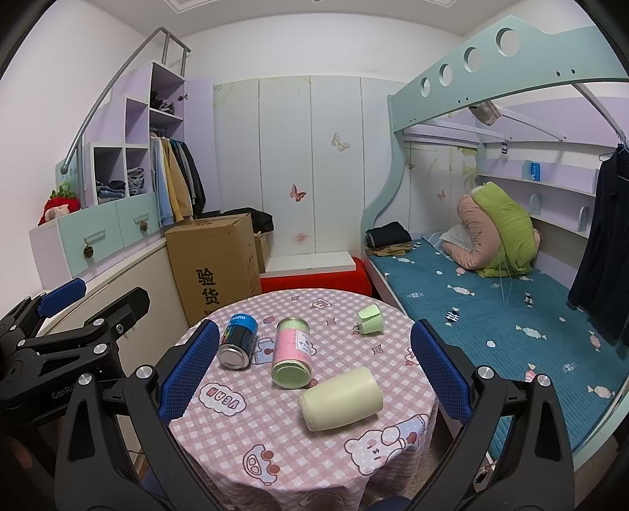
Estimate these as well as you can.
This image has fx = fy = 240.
How far back from the lens is the bed near 511,315? In millimetres, please.
Answer: 854 millimeters
What is the depth value of the dark blue can near 238,340? In millimetres, please.
Answer: 415 millimeters
Which one's further back, the pink-and-green can near 293,352 or the cardboard box near 214,267?
Answer: the cardboard box
Depth-wise, how much farther is the small green cup near 370,320 than the pale yellow-green cup near 340,398? In millimetres, please.
Answer: 205 millimeters
I need to know which of point 235,362 and the pink checked cloth near 244,429 is farther from the camera.
Answer: point 235,362
